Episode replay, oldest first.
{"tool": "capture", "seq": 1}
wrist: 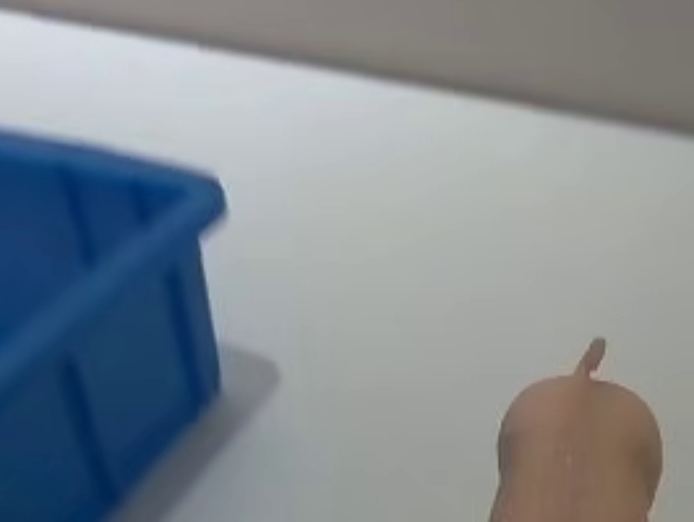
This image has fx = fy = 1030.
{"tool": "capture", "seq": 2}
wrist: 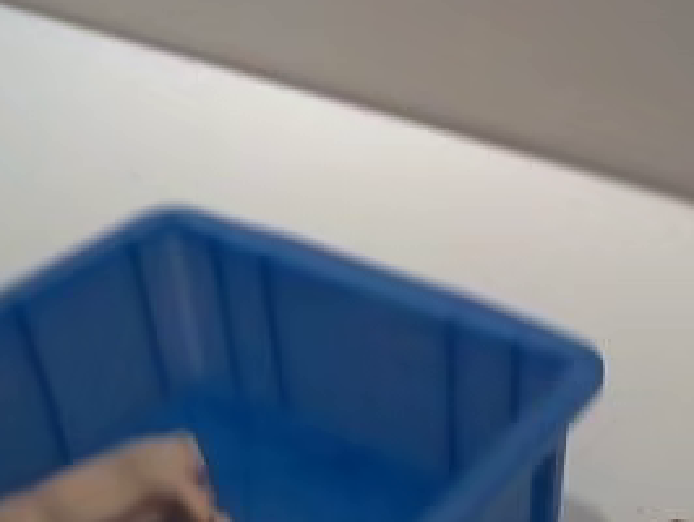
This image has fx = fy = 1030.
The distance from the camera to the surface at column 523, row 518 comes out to 11 inches.
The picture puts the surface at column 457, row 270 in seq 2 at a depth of 19 inches.
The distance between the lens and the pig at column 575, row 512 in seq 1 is 6 inches.
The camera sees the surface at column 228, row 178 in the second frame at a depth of 22 inches.
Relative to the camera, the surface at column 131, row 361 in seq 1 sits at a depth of 12 inches.
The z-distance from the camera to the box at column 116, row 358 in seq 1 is 11 inches.
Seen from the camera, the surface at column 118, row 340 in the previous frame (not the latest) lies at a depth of 11 inches.
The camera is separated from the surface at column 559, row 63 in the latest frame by 21 inches.
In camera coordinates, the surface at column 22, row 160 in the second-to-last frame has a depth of 13 inches.
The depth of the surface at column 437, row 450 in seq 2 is 14 inches.
